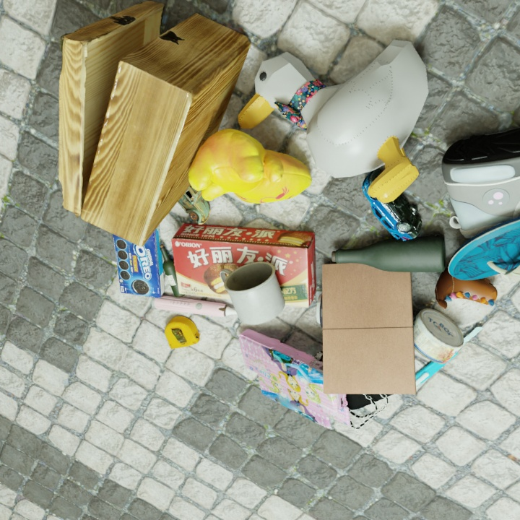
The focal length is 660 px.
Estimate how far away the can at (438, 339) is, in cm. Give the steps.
Opposite edges: (437, 310), (438, 362)
Actual span ≈ 8.4 cm
Apparent span = √((438 − 437)² + (362 − 310)²) = 52 px
Depth = focal length × actual span / apparent span = 660 × 8.4 / 52 = 106.6 cm
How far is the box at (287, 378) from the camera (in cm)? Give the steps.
Opposite edges: (241, 351), (347, 406)
Actual span ≈ 21.2 cm
Apparent span = √((347 − 241)² + (406 − 351)²) = 119 px
Depth = focal length × actual span / apparent span = 660 × 21.2 / 119 = 117.6 cm
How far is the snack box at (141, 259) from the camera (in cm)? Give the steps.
Opposite edges: (156, 230), (156, 297)
Actual span ≈ 12.2 cm
Apparent span = 297 − 230 = 67 px
Depth = focal length × actual span / apparent span = 660 × 12.2 / 67 = 120.2 cm
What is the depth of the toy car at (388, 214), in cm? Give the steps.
Opposite edges: (365, 176), (418, 235)
Actual span ≈ 12.0 cm
Apparent span = √((418 − 365)² + (235 − 176)²) = 79 px
Depth = focal length × actual span / apparent span = 660 × 12.0 / 79 = 100.3 cm
